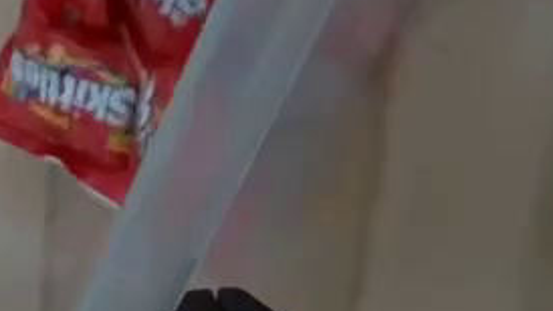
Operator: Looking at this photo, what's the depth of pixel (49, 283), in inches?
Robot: From the viewpoint of this photo, pixel (49, 283) is 10.7 inches away.
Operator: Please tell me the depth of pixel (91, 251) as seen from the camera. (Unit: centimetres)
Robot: From the viewpoint of this photo, pixel (91, 251) is 26.3 centimetres away.
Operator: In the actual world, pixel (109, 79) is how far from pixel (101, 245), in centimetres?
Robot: Going straight from pixel (109, 79) to pixel (101, 245) covers 7.2 centimetres.
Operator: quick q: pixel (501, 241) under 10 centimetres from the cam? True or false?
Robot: false
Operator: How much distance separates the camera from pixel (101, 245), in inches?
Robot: Pixel (101, 245) has a depth from the camera of 10.3 inches.
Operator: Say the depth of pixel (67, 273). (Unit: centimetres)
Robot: Measured from the camera, pixel (67, 273) is 26.9 centimetres away.
